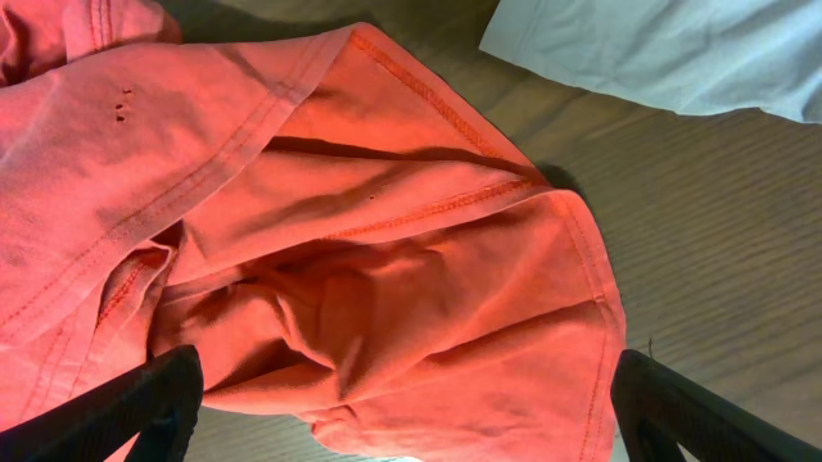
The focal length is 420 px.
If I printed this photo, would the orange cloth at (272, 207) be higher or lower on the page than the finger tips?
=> higher
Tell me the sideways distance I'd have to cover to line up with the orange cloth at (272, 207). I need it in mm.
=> left 66 mm
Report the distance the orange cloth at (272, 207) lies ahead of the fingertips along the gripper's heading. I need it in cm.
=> 11.8 cm
